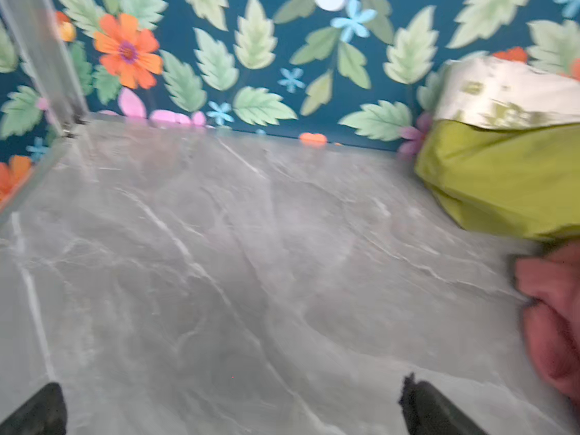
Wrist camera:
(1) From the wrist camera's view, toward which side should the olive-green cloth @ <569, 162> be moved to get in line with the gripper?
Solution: left
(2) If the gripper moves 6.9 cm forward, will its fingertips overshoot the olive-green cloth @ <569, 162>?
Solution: no
